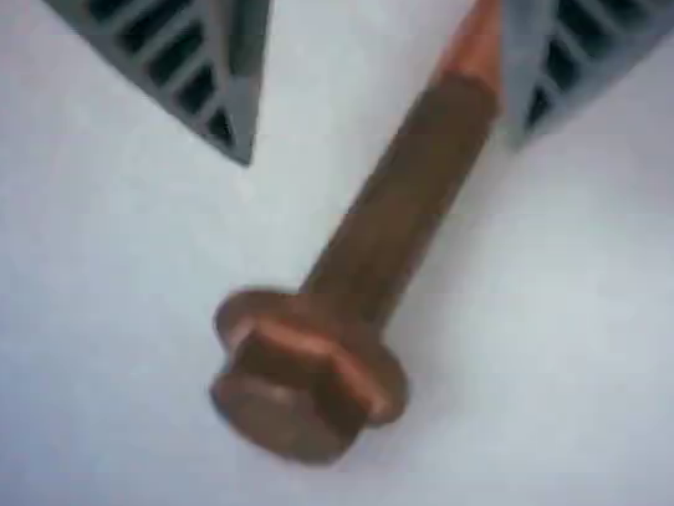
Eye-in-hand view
**What's the spatial distance between the spot at (x=13, y=322) and the point near (x=81, y=367) (inches)? Just the number.**
1

**Quick one: depth of the spot at (x=13, y=322) (inches)? Just the number.**
7

**What's the depth to the spot at (x=245, y=195) (inches)? Just the number.**
6

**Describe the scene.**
A copper-brown bolt with a flanged hex head lies diagonally on a plain, pale surface. Two grey, ribbed gripper fingers reach in from the top of the view, and the right one overlaps the far end of the bolt.

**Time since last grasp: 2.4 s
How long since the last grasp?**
It has been 2.4 s since the last grasp.

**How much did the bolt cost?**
I can't tell the bolt's price from a photo.

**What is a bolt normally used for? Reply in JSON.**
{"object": "bolt", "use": "fastening parts together"}

